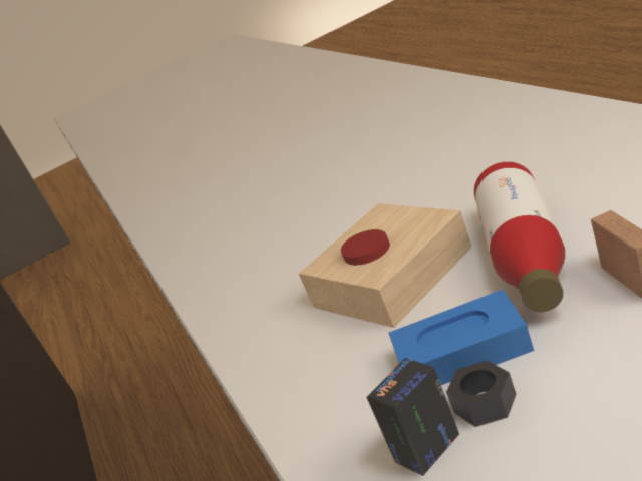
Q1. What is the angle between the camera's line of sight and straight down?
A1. 64 degrees

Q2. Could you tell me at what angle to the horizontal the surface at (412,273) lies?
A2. 90 degrees

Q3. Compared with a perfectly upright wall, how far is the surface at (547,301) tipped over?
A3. 0 degrees

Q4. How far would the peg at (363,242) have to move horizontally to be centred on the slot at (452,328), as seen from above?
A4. 14.0 cm

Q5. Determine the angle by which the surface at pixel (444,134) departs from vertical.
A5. 90 degrees

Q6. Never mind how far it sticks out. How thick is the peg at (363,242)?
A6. 4.4 cm

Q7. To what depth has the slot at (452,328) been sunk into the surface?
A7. 0.4 cm

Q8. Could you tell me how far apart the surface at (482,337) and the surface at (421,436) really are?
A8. 9.9 cm

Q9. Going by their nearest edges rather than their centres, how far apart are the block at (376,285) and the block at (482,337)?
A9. 3.9 cm

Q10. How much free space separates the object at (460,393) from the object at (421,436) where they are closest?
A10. 1.1 cm

